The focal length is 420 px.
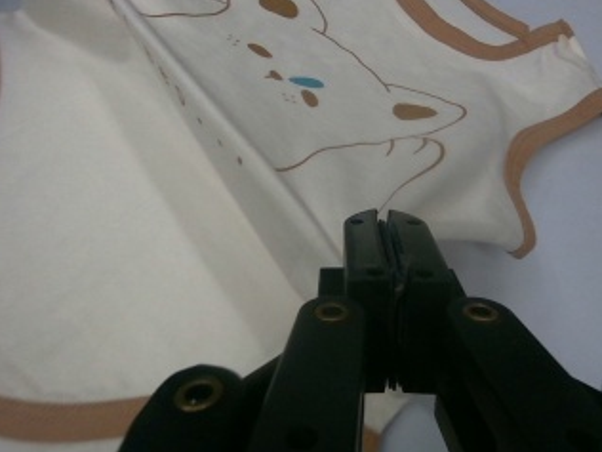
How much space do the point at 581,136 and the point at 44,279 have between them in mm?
266

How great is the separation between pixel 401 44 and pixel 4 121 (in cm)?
21.3

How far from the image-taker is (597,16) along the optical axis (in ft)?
0.826

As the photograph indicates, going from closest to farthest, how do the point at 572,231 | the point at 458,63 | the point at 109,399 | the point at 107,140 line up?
the point at 109,399 < the point at 572,231 < the point at 107,140 < the point at 458,63

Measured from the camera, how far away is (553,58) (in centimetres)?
22.6

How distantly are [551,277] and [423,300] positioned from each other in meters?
0.132

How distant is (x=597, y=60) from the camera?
234 mm

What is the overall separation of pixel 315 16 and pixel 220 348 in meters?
0.196

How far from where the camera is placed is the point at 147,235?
0.613ft

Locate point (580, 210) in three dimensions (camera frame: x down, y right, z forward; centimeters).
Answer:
(-0.7, 13.5, 18.7)

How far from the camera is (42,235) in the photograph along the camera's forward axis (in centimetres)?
18.8

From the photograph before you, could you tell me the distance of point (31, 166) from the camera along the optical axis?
20.5cm

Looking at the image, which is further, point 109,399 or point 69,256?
point 69,256

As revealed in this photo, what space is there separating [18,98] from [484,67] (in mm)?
251

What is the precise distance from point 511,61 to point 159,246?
0.216m

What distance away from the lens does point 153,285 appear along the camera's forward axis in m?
0.177

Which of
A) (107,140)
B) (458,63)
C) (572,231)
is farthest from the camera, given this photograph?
(458,63)

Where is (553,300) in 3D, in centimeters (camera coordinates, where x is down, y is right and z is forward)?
(3.2, 10.9, 16.8)

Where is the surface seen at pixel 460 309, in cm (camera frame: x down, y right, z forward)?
(1.5, 2.8, 7.0)

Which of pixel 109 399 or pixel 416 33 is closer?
pixel 109 399

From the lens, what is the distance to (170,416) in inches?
2.15

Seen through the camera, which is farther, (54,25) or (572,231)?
(54,25)

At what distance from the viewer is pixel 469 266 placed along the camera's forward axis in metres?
0.176
